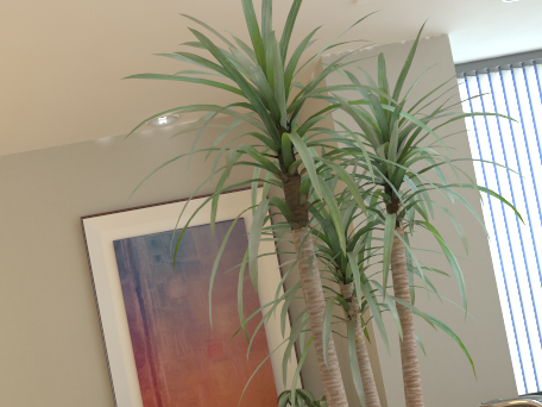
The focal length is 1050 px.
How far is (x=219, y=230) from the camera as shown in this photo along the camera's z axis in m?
7.28

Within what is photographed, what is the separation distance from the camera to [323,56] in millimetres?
6679

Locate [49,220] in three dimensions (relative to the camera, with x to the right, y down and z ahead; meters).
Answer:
(-1.52, 0.11, 7.19)

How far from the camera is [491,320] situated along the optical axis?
21.2 feet

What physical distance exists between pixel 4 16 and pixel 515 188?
3.83m

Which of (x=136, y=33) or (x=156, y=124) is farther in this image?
(x=156, y=124)

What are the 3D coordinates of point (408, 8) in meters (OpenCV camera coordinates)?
(0.75, -1.05, 6.22)

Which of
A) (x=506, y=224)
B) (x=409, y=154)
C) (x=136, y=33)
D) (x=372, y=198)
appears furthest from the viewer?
(x=506, y=224)

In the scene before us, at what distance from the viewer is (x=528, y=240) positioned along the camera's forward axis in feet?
24.3

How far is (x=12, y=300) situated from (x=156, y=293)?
38.8 inches

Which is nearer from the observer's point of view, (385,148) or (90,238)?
(385,148)

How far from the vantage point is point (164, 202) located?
726 centimetres

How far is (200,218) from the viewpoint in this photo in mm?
7303

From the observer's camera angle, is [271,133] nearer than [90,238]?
Yes

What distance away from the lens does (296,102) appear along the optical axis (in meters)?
2.57

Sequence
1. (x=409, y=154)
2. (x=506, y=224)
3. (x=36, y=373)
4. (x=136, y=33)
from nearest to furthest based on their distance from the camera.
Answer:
1. (x=409, y=154)
2. (x=136, y=33)
3. (x=36, y=373)
4. (x=506, y=224)

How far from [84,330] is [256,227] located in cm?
501

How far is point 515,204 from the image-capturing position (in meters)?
7.49

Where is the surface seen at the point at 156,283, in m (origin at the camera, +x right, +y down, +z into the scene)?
(-0.78, 0.54, 7.15)

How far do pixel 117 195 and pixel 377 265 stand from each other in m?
1.95

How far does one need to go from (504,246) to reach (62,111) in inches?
122

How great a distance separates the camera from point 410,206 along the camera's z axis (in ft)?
8.36

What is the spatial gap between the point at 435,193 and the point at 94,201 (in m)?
2.30
